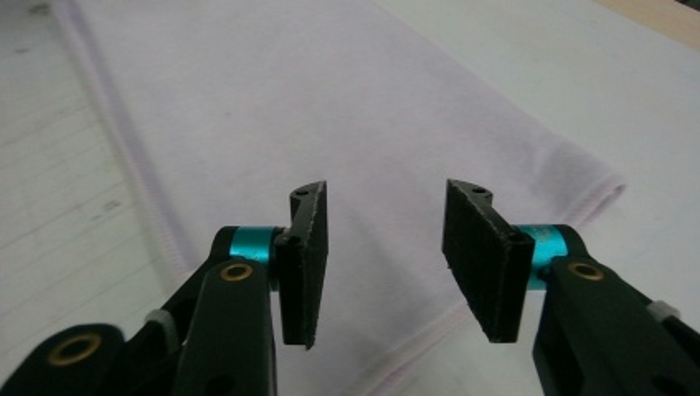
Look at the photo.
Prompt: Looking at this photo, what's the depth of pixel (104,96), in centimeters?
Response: 24.1

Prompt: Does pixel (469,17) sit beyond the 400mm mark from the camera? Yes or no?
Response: No

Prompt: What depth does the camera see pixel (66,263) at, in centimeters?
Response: 17.8

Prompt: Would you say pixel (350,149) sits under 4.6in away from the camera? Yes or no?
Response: No

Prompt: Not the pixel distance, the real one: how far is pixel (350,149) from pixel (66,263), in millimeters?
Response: 156

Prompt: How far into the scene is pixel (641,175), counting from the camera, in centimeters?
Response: 18.3

